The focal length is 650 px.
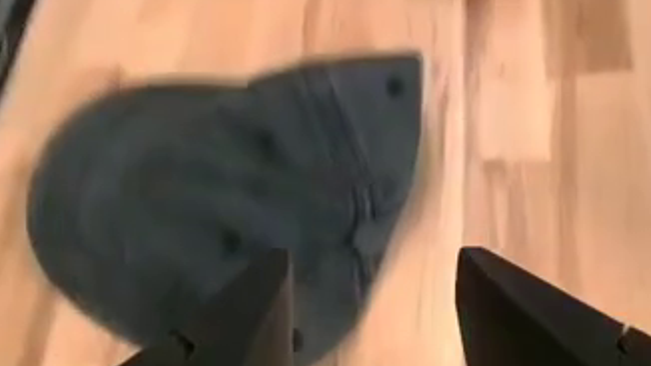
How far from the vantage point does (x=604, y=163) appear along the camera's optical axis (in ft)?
1.035

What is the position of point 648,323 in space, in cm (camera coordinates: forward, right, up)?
(28.0, 13.9, -6.0)

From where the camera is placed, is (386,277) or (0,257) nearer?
(386,277)

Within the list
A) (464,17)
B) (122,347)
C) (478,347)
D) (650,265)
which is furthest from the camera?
(464,17)

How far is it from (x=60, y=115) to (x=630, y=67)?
0.344 m

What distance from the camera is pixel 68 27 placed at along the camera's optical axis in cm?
45.7

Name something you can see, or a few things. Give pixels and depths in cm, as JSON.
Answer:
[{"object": "grey cap", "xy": [232, 191], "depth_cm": 31.8}]

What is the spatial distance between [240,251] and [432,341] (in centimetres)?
10.1

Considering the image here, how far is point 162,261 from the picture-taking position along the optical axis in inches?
12.79

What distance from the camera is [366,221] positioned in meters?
0.312

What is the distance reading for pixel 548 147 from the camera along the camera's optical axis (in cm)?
32.7

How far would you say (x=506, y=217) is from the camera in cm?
31.6

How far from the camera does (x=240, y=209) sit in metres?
0.318

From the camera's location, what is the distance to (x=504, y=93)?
1.135 feet

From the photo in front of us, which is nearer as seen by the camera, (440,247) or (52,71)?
(440,247)

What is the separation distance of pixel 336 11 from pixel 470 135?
0.405 ft

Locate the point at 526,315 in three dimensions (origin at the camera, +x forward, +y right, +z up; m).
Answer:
(0.079, 0.024, -0.016)

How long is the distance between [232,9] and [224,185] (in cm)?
15.8
